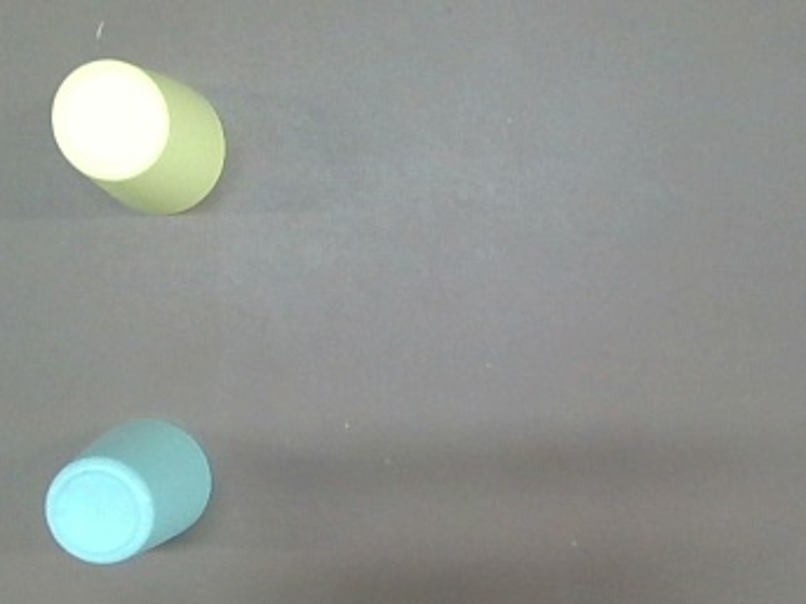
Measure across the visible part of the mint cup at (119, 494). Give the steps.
True size ~ 9.8 cm
Opposite edges: (50, 529), (203, 453)
Apparent size = sqrt((203 - 50)**2 + (529 - 453)**2) = 171 px
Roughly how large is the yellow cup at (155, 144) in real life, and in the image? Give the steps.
True size ~ 9.6 cm
Opposite edges: (55, 94), (217, 175)
Apparent size = sqrt((217 - 55)**2 + (175 - 94)**2) = 181 px
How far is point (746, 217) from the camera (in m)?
0.524
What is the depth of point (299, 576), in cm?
55.7
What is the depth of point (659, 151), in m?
0.518
